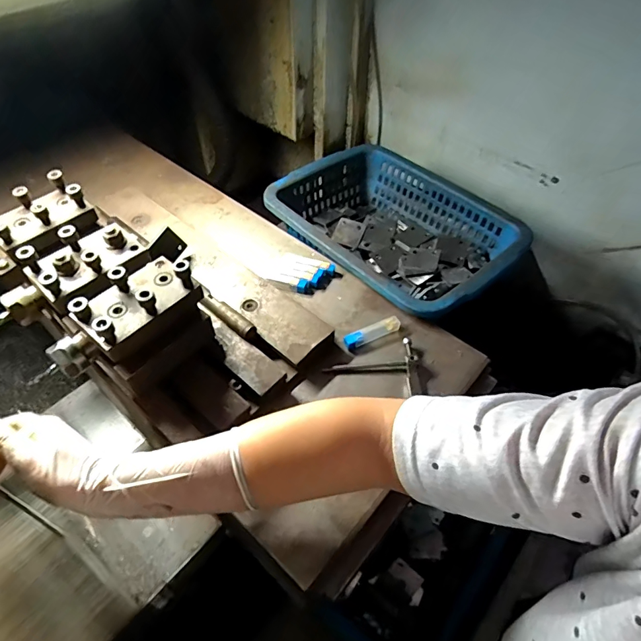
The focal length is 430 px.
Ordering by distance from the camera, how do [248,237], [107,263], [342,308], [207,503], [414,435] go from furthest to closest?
1. [248,237]
2. [342,308]
3. [107,263]
4. [207,503]
5. [414,435]

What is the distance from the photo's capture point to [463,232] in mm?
686

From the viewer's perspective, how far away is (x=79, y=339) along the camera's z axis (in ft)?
1.24

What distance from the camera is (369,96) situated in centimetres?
87.4

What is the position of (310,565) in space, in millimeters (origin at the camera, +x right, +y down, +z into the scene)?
(-8, 202, 355)

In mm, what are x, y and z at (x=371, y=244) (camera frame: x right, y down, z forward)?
(78, -118, 666)

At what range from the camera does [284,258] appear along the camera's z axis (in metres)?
0.57

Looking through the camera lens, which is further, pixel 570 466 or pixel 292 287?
pixel 292 287

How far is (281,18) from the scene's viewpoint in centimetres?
71.2

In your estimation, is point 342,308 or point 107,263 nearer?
point 107,263

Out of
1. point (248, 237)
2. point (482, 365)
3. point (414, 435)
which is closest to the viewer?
point (414, 435)

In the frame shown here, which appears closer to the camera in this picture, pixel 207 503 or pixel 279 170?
pixel 207 503

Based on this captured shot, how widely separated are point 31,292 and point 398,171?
1.839ft

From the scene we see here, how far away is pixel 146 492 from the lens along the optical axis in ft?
1.03

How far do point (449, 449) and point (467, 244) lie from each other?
480 millimetres

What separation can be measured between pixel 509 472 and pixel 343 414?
0.11 m

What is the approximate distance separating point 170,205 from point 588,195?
2.151 ft

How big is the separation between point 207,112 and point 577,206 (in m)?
0.71

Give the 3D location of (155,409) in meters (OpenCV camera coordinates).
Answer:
(-0.156, 0.084, 0.408)

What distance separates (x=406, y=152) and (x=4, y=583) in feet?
3.06

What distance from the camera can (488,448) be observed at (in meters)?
0.25

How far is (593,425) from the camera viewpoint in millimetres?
220

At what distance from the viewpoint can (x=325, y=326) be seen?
1.581ft
